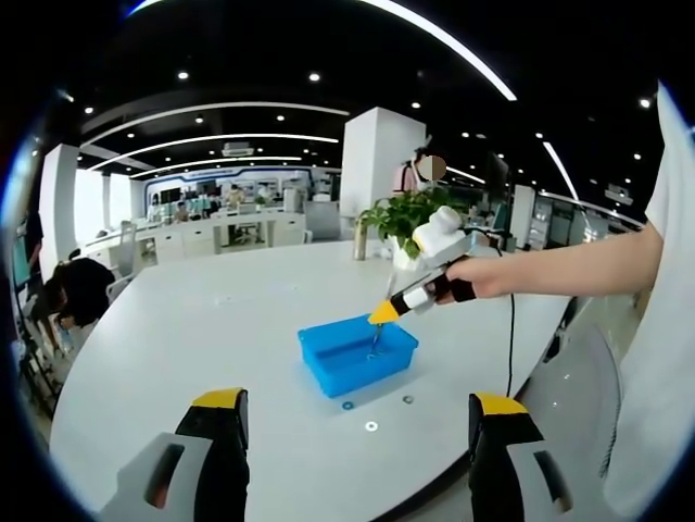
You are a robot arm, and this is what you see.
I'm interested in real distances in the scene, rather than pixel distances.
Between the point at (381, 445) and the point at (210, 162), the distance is 6.2 m.
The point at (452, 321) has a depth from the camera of 0.5 m.
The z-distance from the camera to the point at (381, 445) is 0.2 m.
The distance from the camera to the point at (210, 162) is 4.1 m.
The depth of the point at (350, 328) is 0.4 m.
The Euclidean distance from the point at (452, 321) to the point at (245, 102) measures 3.9 m.
